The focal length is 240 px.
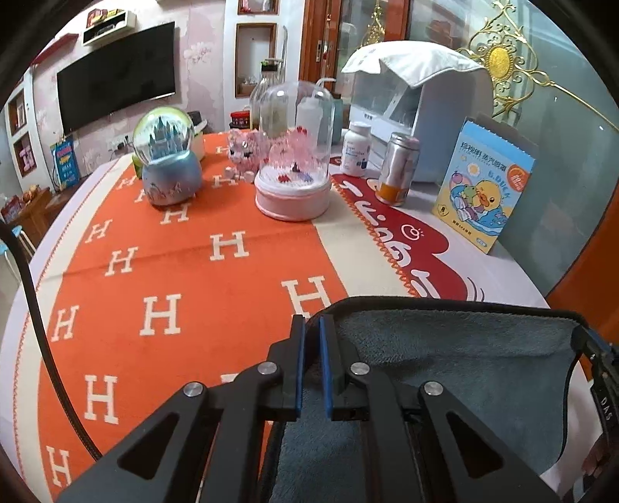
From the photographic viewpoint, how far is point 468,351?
0.169m

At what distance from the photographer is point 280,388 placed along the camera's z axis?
0.235 ft

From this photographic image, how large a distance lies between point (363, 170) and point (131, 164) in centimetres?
58.0

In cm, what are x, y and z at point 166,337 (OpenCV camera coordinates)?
(-12.9, 6.8, 18.2)

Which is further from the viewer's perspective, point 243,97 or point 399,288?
point 243,97

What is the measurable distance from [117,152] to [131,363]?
212.0 cm

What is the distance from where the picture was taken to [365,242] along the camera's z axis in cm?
29.3

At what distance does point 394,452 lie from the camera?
0.041 meters

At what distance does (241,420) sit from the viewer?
5.3 cm

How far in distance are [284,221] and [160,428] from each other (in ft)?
0.938

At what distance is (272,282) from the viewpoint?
23.9 cm

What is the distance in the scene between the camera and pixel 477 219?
29.8 centimetres

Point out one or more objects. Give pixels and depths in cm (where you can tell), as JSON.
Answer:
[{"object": "pink glass-dome music box", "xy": [294, 166]}, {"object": "white bottle", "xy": [356, 149], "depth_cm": 39.0}, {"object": "can", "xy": [398, 166], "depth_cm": 32.2}, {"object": "blue duck box", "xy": [483, 185], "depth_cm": 26.7}, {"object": "orange H-pattern cloth", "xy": [162, 271], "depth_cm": 23.5}, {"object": "blue snow globe", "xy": [166, 162], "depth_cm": 27.9}]

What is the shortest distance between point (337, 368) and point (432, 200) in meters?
0.426

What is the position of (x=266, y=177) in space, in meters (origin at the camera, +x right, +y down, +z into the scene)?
(-0.055, -0.112, 0.299)

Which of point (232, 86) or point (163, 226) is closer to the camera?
point (163, 226)

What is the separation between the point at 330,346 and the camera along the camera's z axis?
8.9cm

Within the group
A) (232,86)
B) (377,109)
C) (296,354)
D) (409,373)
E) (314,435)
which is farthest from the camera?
(232,86)
